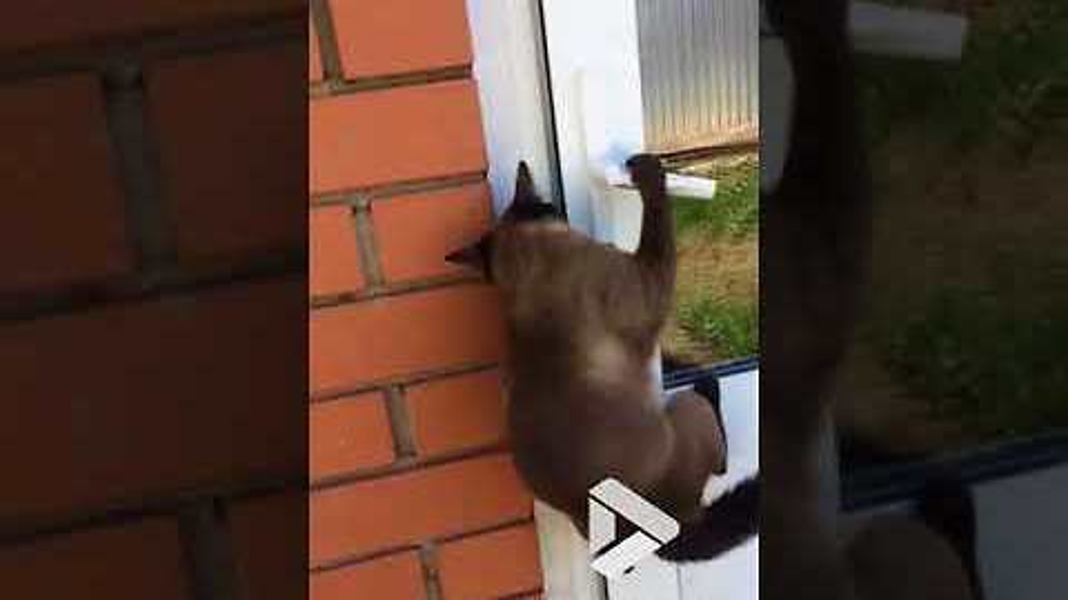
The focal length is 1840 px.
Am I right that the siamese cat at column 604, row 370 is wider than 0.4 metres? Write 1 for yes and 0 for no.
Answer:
0
